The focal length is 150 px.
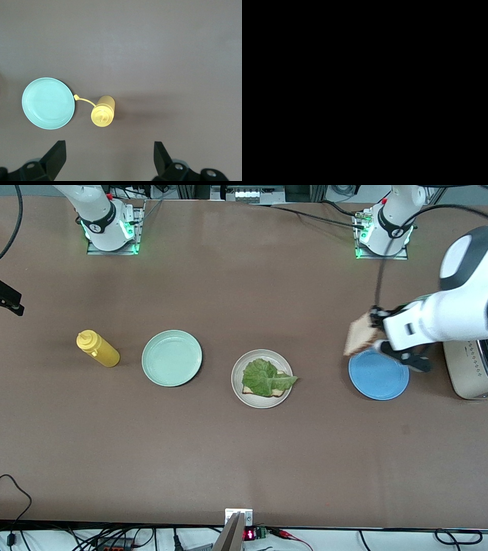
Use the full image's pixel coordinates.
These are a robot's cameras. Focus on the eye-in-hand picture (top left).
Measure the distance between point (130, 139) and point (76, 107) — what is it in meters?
0.246

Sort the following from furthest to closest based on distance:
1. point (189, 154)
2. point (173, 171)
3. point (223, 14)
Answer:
point (189, 154) > point (223, 14) > point (173, 171)

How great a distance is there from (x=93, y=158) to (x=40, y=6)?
0.611 metres

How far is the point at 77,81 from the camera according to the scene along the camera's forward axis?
0.566 metres

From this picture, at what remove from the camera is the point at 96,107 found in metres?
0.411

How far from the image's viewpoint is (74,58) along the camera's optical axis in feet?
1.818

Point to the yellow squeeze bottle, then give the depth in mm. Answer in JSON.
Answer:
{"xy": [102, 112], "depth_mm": 402}

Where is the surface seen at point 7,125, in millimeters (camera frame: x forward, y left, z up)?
(599, 457, -140)

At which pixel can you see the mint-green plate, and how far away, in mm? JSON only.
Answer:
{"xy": [47, 103], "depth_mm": 573}

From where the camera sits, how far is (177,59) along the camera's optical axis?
0.544 m

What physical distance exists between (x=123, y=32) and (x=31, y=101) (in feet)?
1.416

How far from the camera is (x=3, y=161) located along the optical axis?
2.042 feet

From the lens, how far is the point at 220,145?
58.8cm

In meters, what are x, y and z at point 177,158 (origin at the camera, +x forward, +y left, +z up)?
(0.600, -0.227, -0.273)

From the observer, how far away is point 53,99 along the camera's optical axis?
57.1cm

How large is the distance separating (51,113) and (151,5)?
0.541 meters

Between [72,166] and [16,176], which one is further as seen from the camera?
[72,166]

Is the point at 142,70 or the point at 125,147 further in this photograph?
the point at 125,147

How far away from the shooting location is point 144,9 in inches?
20.57
